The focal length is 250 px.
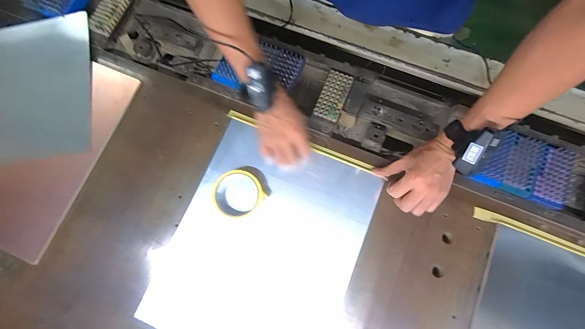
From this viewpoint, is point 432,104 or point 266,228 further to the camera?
point 432,104

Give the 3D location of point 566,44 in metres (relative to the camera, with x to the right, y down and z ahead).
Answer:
(0.314, -0.138, 0.292)

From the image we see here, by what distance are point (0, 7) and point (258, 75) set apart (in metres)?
0.78

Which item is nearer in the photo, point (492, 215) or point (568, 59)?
point (568, 59)

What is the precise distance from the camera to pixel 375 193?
483 mm

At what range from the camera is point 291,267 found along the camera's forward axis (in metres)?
0.47

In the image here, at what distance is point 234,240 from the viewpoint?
48.5 centimetres

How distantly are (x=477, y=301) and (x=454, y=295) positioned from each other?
0.04 m

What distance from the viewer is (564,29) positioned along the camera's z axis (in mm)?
289

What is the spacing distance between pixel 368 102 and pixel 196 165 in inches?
14.66

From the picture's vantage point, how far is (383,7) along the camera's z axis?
46.8 cm

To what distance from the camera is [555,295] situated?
45.5 cm

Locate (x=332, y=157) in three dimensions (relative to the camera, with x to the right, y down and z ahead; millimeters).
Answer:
(78, -14, 503)

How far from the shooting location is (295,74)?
53.1 cm

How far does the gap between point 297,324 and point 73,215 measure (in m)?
0.47

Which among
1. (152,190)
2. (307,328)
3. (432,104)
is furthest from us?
(432,104)

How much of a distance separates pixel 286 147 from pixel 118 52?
49.3 cm

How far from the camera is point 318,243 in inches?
18.61

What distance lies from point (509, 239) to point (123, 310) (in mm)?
751

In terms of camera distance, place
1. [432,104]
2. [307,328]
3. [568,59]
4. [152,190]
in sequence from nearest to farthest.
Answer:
1. [568,59]
2. [307,328]
3. [152,190]
4. [432,104]

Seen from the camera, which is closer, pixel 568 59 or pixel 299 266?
pixel 568 59

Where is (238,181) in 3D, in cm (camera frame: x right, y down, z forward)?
(-10.9, 3.5, 51.5)

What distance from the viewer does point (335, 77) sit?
0.52 m
